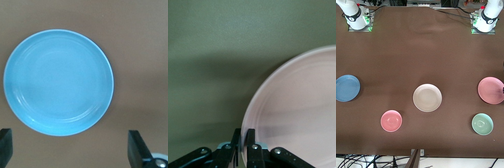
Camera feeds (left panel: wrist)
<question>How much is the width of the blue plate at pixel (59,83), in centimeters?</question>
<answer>20.3 centimeters.</answer>
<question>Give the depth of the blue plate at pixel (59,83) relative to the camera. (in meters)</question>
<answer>0.374 meters.</answer>
